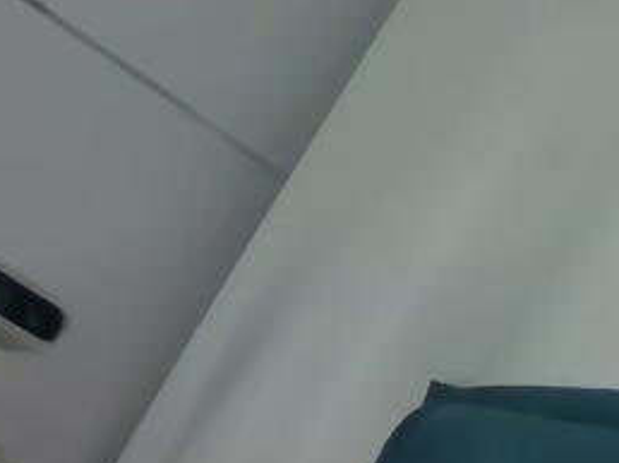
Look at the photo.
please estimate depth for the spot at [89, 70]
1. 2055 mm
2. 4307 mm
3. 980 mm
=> 3. 980 mm
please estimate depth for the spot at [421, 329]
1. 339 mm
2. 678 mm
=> 2. 678 mm
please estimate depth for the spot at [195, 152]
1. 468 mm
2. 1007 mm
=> 2. 1007 mm
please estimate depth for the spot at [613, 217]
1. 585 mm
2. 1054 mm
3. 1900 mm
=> 1. 585 mm
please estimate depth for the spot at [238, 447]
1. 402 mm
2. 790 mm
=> 2. 790 mm
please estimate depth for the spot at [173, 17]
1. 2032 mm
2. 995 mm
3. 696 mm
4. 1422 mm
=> 2. 995 mm
